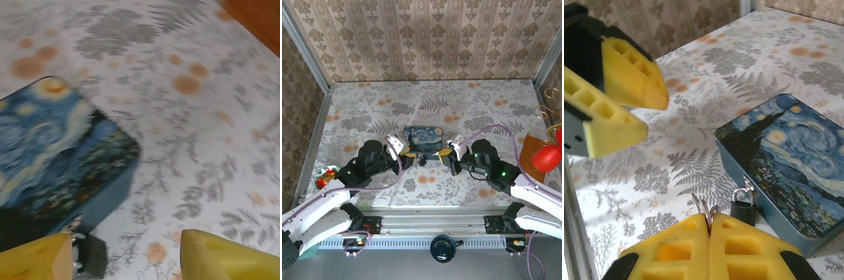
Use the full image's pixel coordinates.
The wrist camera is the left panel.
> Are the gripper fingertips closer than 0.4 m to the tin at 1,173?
yes
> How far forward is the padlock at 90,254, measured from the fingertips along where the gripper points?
Approximately 0.109 m.
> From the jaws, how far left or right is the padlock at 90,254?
Approximately 0.027 m left.
